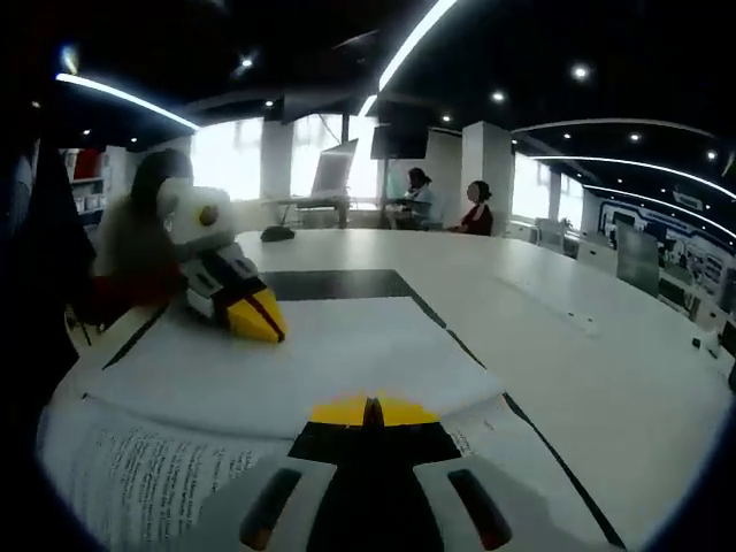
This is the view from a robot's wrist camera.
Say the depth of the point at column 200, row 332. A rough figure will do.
0.2 m.
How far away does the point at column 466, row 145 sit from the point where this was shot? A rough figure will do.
3.9 m.
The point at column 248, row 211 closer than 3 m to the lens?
No.
